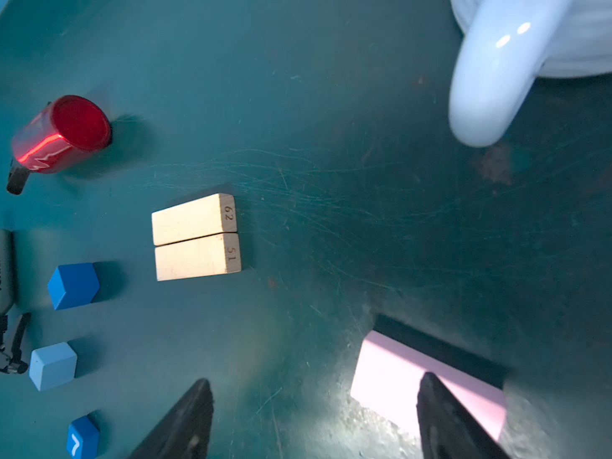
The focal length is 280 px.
Prompt: To set a cup at the far right of the pair in the image, next to which object should it go, the pink block at (392, 367) or the light-blue block at (54, 360)?
Response: The pink block

Prompt: If the image were spun half a turn in its own plane, would the pink block at (392, 367) lie to the right or left of the dark blue cube at (82, 433)?
Response: Left

Prompt: Suppose we store range-from-camera for the dark blue cube at (82, 433) and the pink block at (392, 367). Which gets the maximum of the two ranges, the dark blue cube at (82, 433) or the pink block at (392, 367)?
Response: The dark blue cube

Prompt: To nudge the dark blue cube at (82, 433) with the gripper, which way should the gripper head, right or left, from the camera's view?
Response: Left

Prompt: Suppose the image were accidentally flipped left-to-right. On which side of centre would the light-blue block at (54, 360) then be, right or left?
Response: Right

Prompt: If this picture were rotated 90 degrees counterclockwise, which of the dark blue cube at (82, 433) or the light-blue block at (54, 360) would be further left?
Response: The light-blue block

